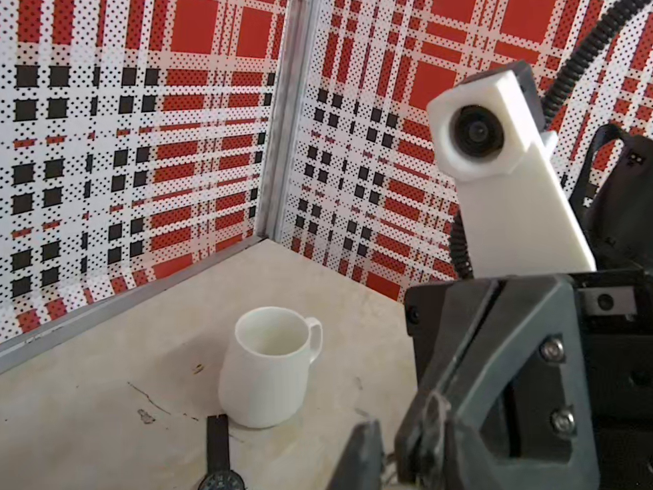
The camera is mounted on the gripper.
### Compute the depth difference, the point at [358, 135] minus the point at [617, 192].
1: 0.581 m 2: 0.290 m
1

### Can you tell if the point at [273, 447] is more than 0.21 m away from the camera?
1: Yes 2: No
1

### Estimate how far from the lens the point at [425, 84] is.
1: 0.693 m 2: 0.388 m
1

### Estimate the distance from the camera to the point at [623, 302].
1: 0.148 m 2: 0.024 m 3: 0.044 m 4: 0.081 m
1

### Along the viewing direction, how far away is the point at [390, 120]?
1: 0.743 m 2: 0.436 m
1

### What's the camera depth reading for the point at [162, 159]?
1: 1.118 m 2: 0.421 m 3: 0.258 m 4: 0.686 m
4

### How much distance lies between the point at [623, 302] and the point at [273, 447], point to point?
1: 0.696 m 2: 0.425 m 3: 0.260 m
2

